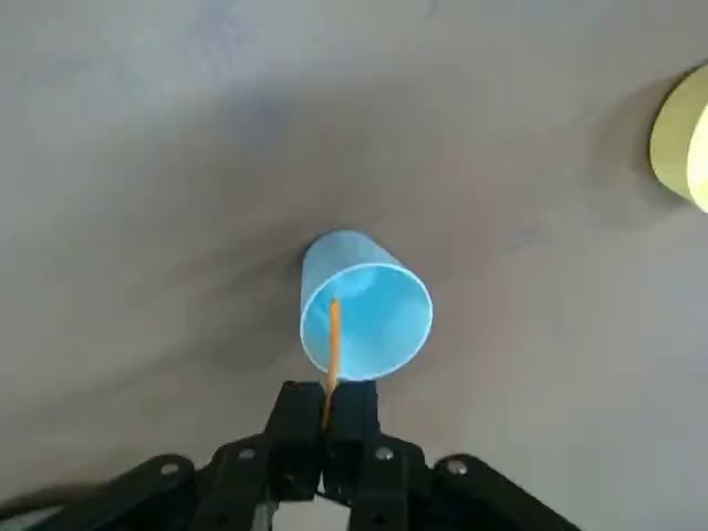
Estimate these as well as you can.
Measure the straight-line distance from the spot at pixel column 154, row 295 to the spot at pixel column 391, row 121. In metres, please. 0.198 metres or so.
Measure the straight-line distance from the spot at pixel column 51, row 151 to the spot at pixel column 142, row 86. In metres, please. 0.064 metres or so.
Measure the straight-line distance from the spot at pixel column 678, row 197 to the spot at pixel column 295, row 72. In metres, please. 0.333 metres or so.
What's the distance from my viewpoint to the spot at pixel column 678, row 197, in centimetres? Somewhere near 36.1 centimetres.
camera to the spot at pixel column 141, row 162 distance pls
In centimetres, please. About 25.5 centimetres.
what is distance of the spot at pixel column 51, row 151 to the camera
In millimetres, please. I'd estimate 242 millimetres.
